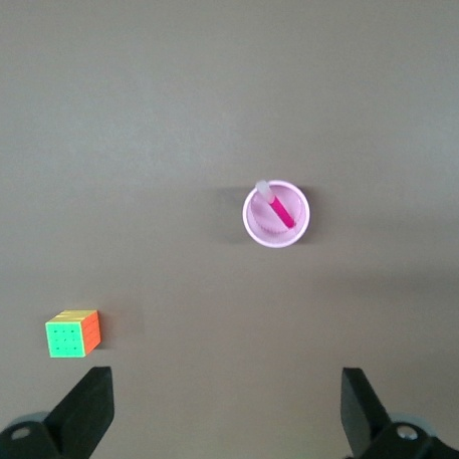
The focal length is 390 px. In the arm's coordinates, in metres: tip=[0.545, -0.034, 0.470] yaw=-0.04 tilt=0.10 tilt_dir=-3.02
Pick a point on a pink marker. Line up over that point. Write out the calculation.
Pink marker: at (263, 188)
Spot straight below the gripper: (273, 253)
Error right in the image ≈ -0.006 m
Error up in the image ≈ 0.100 m
Image right, in the arm's axes = (cos(yaw), sin(yaw)) = (cos(-0.04), sin(-0.04)) = (0.999, -0.040)
Image up, in the arm's axes = (-sin(yaw), cos(yaw)) = (0.040, 0.999)
Move = error right × image right + error up × image up = -0.006 × (0.999, -0.040) + 0.100 × (0.040, 0.999) = (-0.002, 0.100) m
Goal = tip + move = (0.545, -0.034) + (-0.002, 0.100) = (0.543, 0.066) m
Length of the move = √((-0.002)² + 0.100²) = 0.100 m
Lined up already (within 0.02 m)? 0.100 ≥ 0.02, so no
